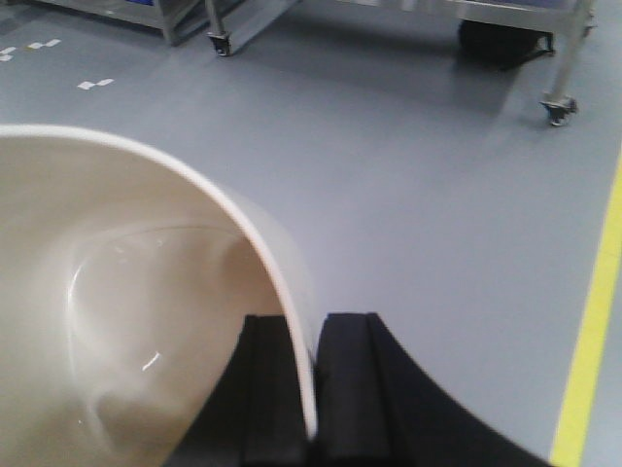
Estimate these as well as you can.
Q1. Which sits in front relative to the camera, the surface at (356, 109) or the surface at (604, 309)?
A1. The surface at (604, 309)

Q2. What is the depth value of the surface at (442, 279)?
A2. ~124.4 centimetres

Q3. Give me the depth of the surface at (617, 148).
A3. ~151.7 centimetres

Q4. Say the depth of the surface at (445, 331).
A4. ~114.6 centimetres

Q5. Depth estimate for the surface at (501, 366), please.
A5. ~107.9 centimetres

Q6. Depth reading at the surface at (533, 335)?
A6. ~112.1 centimetres

